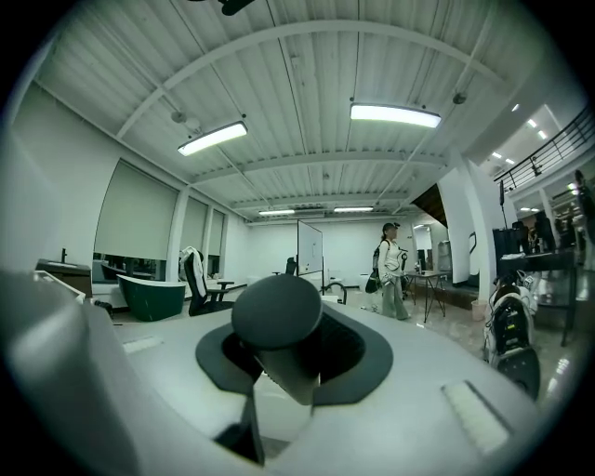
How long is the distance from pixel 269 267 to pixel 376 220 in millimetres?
4292

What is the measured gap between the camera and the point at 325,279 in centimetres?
476.3

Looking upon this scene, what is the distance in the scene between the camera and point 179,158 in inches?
83.44

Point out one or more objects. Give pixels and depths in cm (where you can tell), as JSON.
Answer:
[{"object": "dark green tub", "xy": [153, 296]}, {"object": "whiteboard", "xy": [310, 244], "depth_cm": 258.2}, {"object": "standing person", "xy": [391, 271], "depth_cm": 182.0}]

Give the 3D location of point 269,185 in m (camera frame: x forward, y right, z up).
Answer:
(3.425, -0.721, 1.219)

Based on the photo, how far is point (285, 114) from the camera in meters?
1.567

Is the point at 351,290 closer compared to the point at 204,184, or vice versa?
the point at 204,184

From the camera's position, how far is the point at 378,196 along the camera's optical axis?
3.456 meters

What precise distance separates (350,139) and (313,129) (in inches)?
25.20

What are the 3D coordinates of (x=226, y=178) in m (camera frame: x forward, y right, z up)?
(2.977, -1.671, 1.304)

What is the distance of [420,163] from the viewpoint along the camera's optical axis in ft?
6.395

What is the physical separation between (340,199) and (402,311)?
3.040 meters

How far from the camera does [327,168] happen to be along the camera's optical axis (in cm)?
276.5

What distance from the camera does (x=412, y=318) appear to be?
69.20 inches

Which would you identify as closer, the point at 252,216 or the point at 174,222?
the point at 174,222

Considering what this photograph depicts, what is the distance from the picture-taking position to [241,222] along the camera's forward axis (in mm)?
5058

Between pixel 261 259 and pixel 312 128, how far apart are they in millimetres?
4348

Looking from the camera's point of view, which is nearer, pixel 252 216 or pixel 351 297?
pixel 351 297
